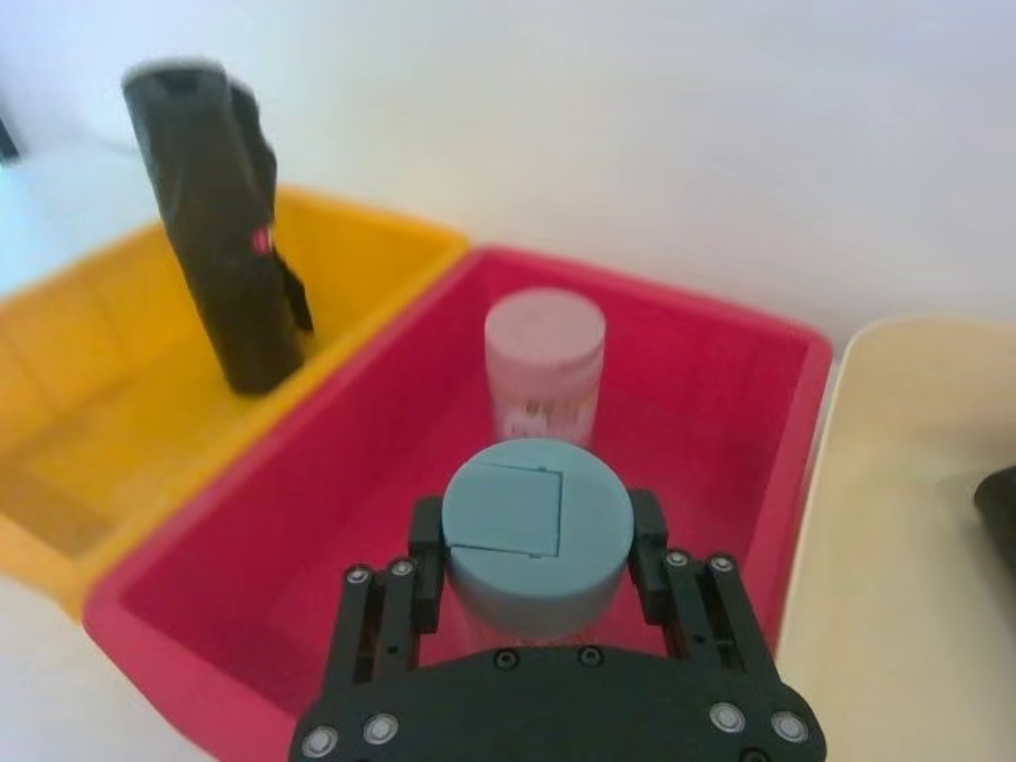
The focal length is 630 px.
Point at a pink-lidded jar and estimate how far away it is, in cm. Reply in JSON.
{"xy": [542, 367], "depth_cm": 24.3}
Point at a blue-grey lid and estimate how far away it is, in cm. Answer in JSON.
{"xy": [531, 531], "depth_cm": 15.5}
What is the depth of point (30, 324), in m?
0.31
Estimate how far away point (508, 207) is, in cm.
43.4
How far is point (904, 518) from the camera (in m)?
0.29
